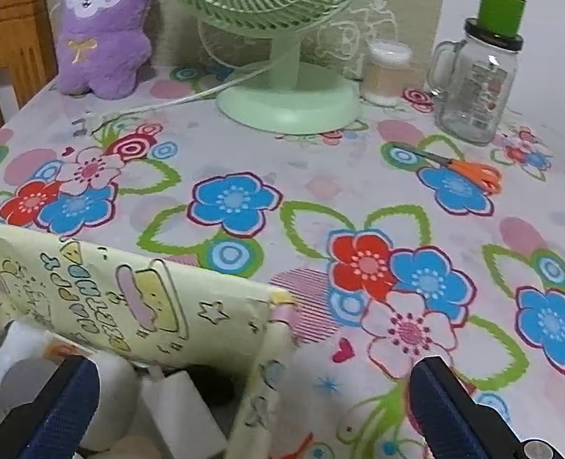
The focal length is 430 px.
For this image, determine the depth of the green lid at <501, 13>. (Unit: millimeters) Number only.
377

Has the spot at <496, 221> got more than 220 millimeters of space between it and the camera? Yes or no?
yes

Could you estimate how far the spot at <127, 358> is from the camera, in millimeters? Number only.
224

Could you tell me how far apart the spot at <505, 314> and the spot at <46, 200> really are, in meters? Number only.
0.400

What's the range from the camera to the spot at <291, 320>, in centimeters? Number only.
16.9

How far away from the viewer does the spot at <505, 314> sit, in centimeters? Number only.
29.4

